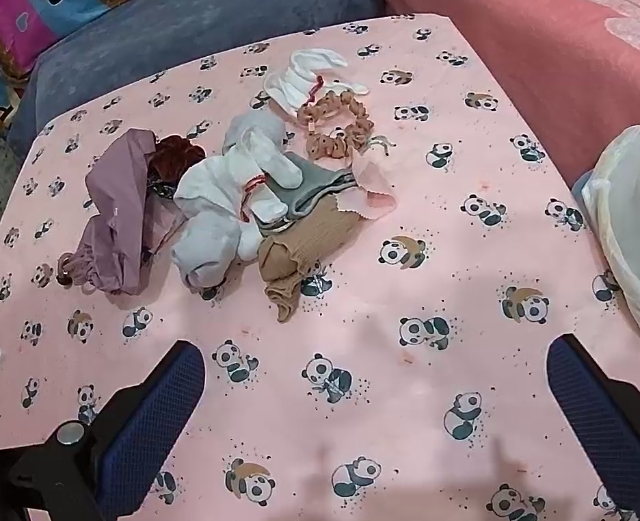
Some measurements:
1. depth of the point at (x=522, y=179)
32.8 cm.
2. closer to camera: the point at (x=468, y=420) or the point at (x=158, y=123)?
The point at (x=468, y=420).
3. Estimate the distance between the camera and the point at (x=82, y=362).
32.7 cm.
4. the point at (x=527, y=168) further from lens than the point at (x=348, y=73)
No.
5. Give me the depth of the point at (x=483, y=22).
49.0 cm.
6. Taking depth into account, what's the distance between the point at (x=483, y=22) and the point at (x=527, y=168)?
30.2 cm.
